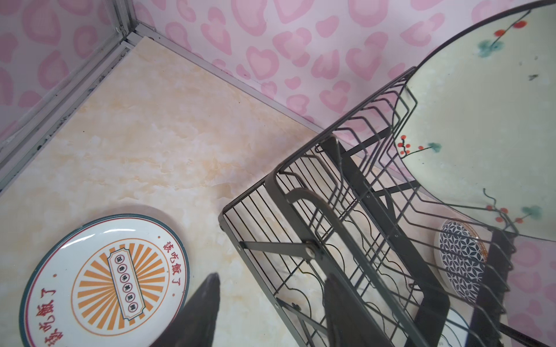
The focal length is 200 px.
By my estimate, point (149, 231) is 28.6 cm from the camera.
The straight-line distance between point (425, 276) and point (194, 32) is 68.5 cm.
The depth of point (425, 276) is 42.2 cm.
From the camera's viewpoint, the farther of point (194, 32) and point (162, 191) is point (194, 32).
When point (152, 76) and point (450, 26) are compared by distance to the camera, the closer is point (450, 26).
The distance from the camera to point (264, 23) is 35.6 cm.
From point (264, 23) to point (152, 76) it is 23.4 cm.
